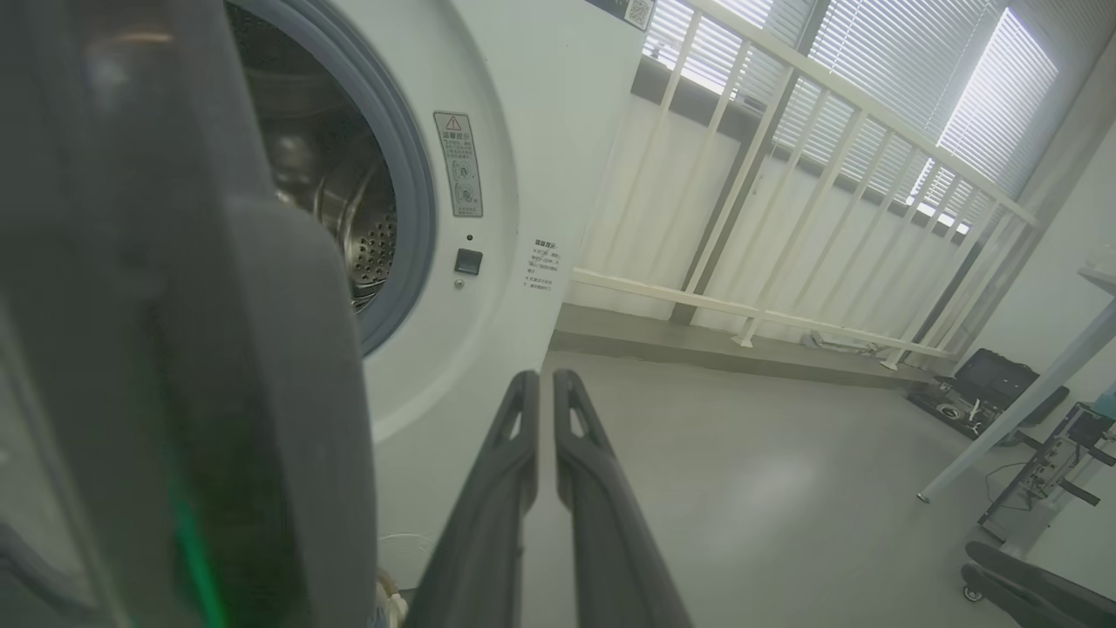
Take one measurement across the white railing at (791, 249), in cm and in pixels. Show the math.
Physical size ≈ 95.8 cm
Edge pixels: (743, 344), (871, 97)
Size in pixels = √((871 - 743)² + (344 - 97)²) = 278 px
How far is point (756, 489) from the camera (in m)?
1.033
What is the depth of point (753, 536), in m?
0.883
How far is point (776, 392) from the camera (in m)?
1.631
